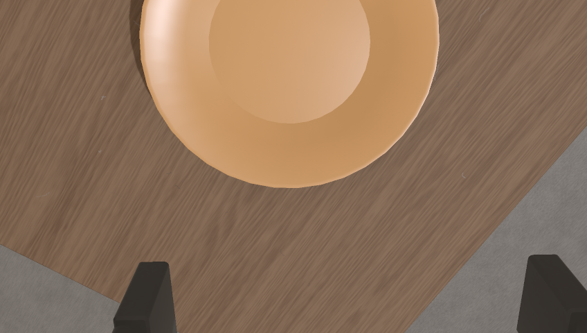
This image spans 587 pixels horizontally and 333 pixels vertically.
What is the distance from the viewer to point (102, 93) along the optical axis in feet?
1.23

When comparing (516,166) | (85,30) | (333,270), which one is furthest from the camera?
(333,270)

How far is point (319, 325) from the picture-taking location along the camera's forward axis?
450 millimetres

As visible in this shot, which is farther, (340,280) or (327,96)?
(340,280)

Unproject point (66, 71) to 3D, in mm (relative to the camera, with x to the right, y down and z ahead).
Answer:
(-148, -62, 367)

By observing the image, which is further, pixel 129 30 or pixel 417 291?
pixel 417 291

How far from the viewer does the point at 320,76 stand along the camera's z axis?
0.37 meters

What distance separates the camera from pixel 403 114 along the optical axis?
1.200ft

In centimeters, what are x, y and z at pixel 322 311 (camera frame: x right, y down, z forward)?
(2.3, 11.5, 44.6)

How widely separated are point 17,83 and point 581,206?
57.27 inches

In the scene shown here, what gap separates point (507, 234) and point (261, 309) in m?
1.21

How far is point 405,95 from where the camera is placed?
363mm

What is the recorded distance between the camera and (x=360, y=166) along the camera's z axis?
1.233 ft

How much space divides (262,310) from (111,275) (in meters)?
0.12

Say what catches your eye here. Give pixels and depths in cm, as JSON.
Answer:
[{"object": "plate", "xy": [289, 81], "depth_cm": 37.1}]

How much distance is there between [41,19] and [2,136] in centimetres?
8.7

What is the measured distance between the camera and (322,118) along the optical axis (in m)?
0.38

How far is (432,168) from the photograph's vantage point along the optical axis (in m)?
0.40
